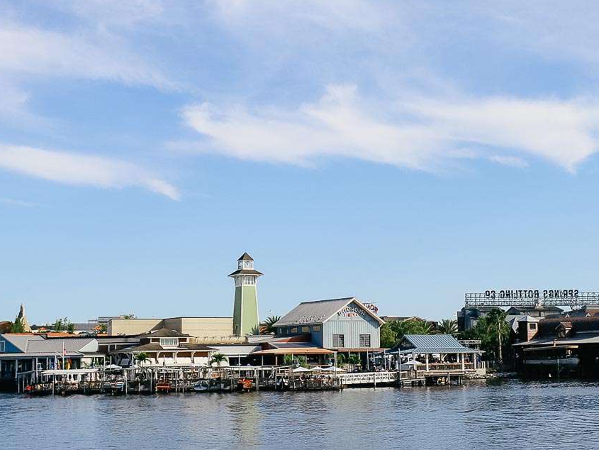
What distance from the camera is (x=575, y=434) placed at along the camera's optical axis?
55888 millimetres

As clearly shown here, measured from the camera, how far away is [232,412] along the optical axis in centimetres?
7724

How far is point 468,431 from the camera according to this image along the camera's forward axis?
59.0 metres

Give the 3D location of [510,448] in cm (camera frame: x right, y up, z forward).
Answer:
(1066, -1136, 4883)

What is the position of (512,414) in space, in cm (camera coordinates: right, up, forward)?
(1619, -1443, 7343)

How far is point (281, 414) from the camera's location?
73.7m

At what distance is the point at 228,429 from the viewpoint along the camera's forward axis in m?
61.1

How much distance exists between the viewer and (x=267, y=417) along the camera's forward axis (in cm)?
7068

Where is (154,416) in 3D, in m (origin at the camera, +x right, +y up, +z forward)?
(-10.83, -14.47, 74.39)

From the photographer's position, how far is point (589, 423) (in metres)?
63.7

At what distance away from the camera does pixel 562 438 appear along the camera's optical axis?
175ft

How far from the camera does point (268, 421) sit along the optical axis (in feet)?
219
